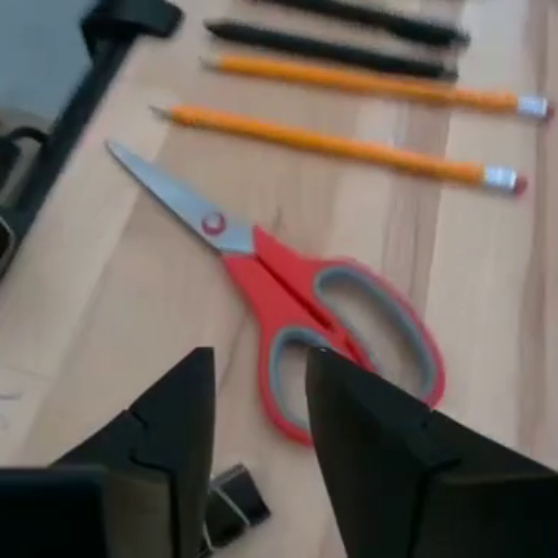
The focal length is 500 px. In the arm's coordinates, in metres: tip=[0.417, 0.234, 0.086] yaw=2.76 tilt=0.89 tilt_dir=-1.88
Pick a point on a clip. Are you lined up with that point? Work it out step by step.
Clip: pixel (236, 499)
Spot straight below the gripper: (260, 449)
Offset right in the picture ≈ -0.009 m
Offset up in the picture ≈ -0.018 m
Picture right, in the arm's axes = (cos(yaw), sin(yaw)) = (cos(2.76), sin(2.76)) = (-0.928, 0.372)
Picture up, in the arm's axes = (-sin(yaw), cos(yaw)) = (-0.372, -0.928)
Move = offset right × picture right + offset up × picture up = -0.009 × (-0.928, 0.372) + (-0.018) × (-0.372, -0.928) = (0.015, 0.013) m
Goal = tip + move = (0.417, 0.234) + (0.015, 0.013) = (0.432, 0.247) m
Length of the move = √(0.015² + 0.013²) = 0.01985 m
Lined up (within 0.02 m)? 0.01985 < 0.02, so yes
